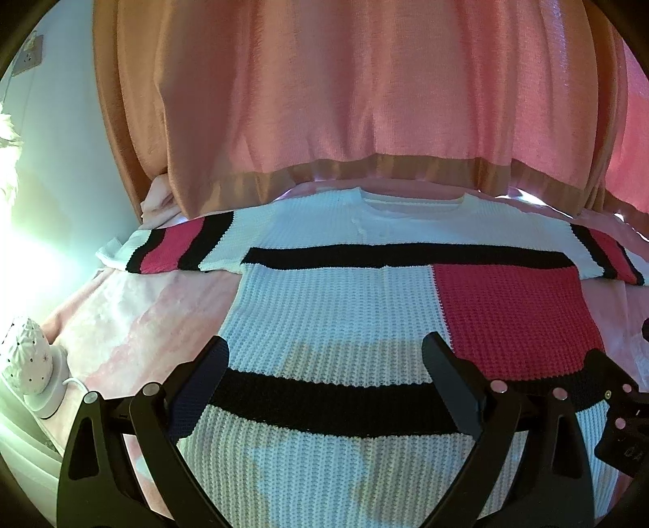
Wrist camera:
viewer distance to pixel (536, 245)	288 mm
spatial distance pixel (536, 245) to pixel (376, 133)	346 mm
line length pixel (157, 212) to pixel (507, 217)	717 mm
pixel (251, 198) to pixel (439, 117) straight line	401 mm
